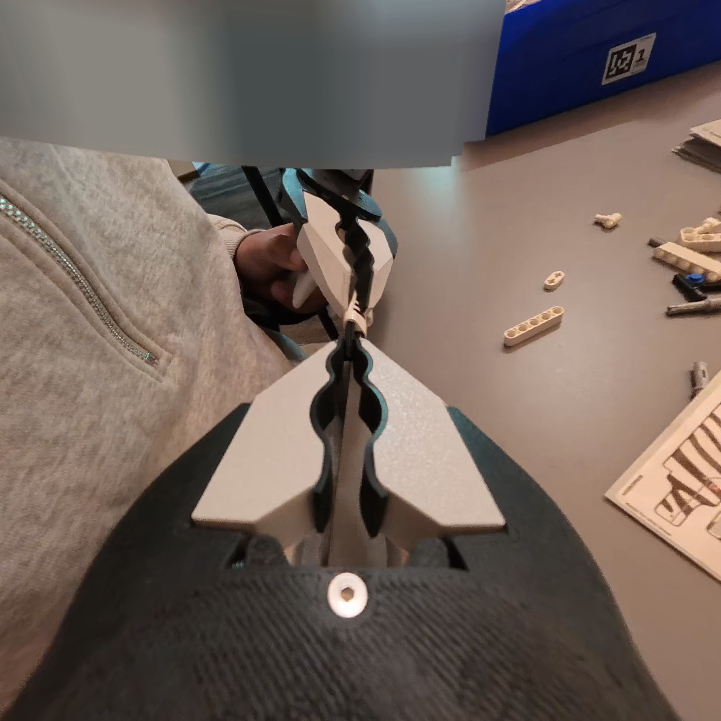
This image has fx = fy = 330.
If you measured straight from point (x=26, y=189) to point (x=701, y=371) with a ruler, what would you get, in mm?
312 millimetres
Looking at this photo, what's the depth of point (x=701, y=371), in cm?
16.4 centimetres
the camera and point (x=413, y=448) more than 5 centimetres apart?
yes
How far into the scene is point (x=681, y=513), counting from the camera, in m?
0.134 metres
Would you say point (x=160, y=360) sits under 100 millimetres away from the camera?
no
